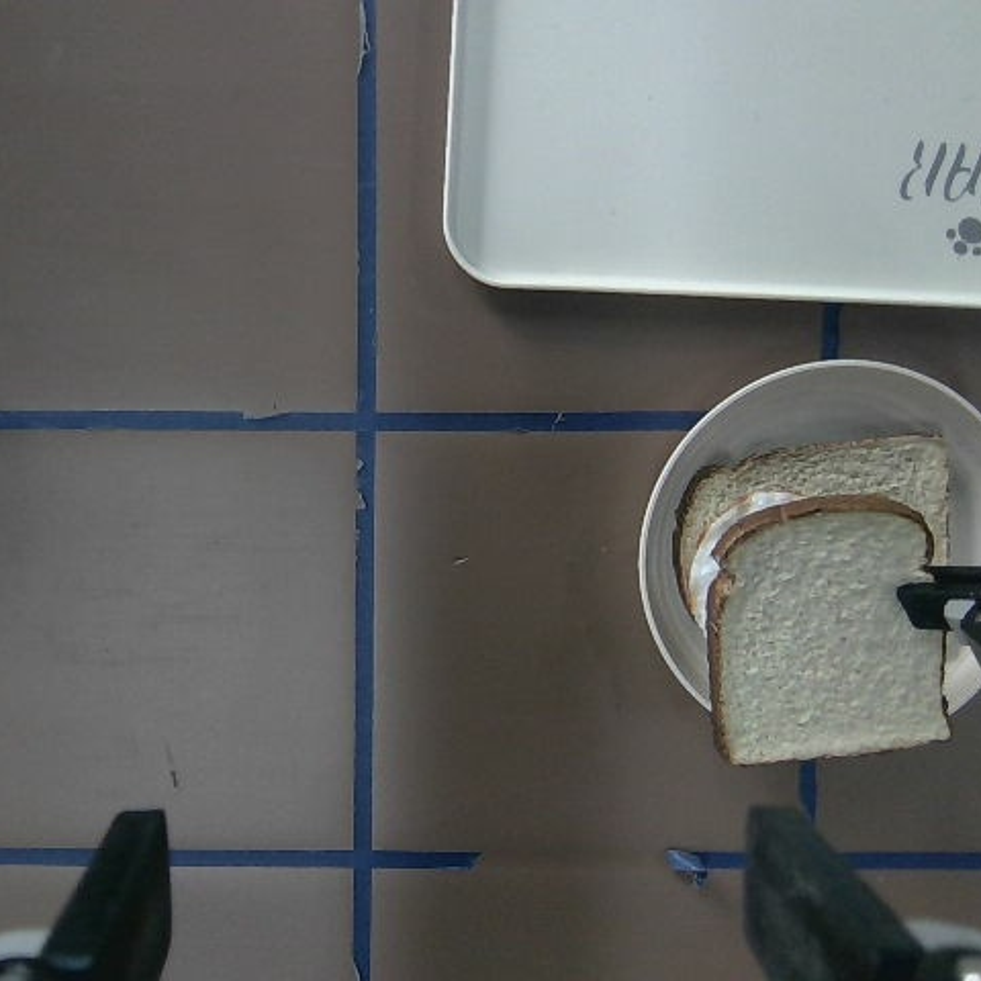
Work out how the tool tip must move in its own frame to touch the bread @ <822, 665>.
Right 205 millimetres, down 57 millimetres, forward 294 millimetres

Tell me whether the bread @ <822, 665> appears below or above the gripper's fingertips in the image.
Above

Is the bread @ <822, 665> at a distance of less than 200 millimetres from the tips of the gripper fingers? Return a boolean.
False

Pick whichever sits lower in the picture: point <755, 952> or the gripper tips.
Point <755, 952>

